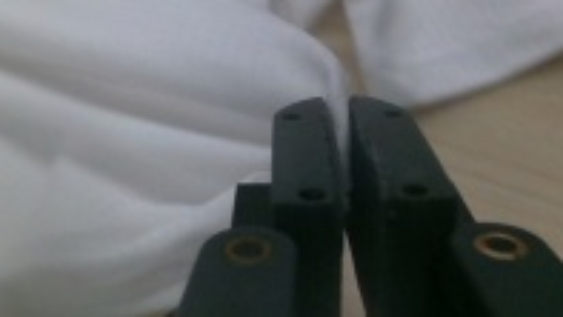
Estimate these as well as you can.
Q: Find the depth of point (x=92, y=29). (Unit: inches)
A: 7.1 inches
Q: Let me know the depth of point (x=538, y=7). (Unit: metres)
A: 0.185 metres
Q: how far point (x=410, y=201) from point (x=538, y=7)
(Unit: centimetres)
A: 13.5 centimetres
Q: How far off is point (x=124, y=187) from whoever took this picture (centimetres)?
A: 16.8 centimetres
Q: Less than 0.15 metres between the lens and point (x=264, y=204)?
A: yes
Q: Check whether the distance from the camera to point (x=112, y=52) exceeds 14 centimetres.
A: yes
